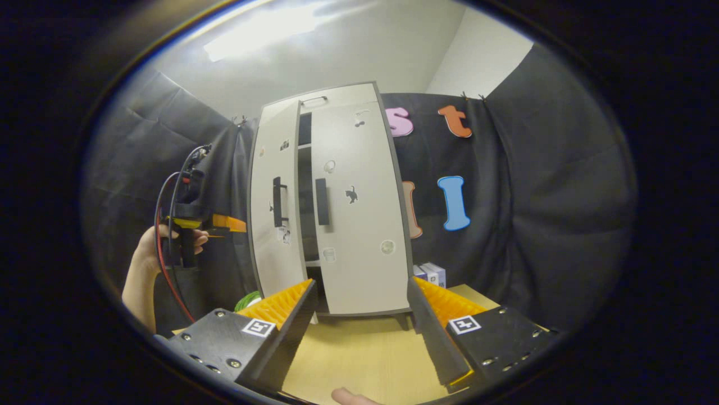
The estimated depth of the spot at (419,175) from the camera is 0.873 m.
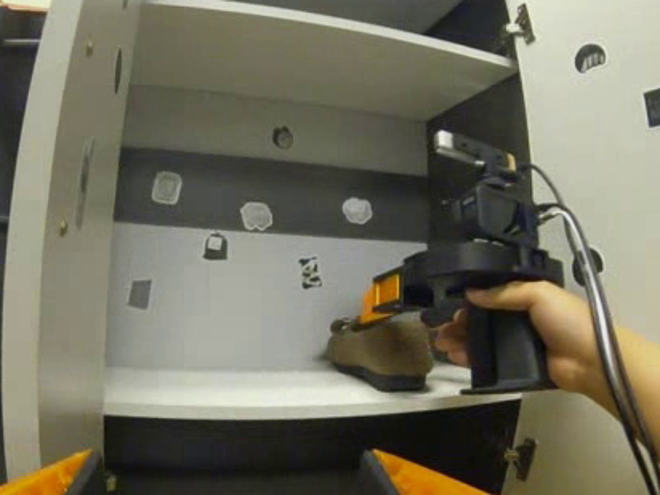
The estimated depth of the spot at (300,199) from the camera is 0.730 m.
